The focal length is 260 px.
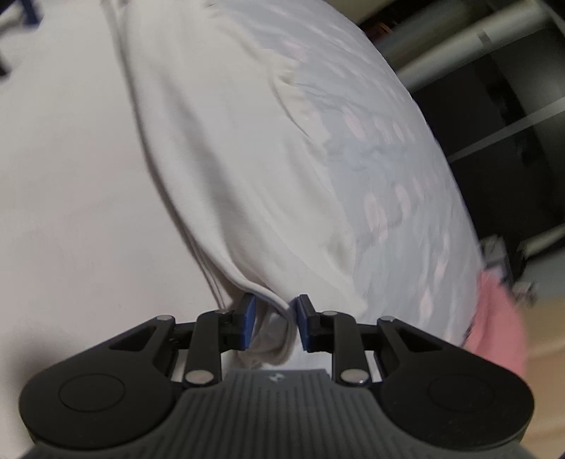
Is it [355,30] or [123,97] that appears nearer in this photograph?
[123,97]

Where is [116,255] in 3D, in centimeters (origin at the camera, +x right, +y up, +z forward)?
(-9.4, -0.9, 13.2)

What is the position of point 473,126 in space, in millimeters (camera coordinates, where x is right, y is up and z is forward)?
(1633, 941, 1634)

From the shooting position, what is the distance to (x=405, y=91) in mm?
1077

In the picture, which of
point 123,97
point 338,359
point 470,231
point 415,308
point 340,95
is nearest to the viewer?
point 338,359

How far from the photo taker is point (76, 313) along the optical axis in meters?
0.107

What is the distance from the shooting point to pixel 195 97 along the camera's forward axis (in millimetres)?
193

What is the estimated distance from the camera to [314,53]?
1.448ft

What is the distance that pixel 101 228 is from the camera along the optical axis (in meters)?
0.130

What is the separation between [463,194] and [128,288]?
2.407 m

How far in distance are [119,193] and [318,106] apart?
0.312m

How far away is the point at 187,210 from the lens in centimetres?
16.6

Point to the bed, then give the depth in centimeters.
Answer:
(388,159), 47.8 centimeters

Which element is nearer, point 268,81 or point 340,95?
point 268,81

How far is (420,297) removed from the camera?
385mm

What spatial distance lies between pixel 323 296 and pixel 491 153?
233.2 cm

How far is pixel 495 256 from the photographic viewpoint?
1.244 meters

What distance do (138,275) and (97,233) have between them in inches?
1.38
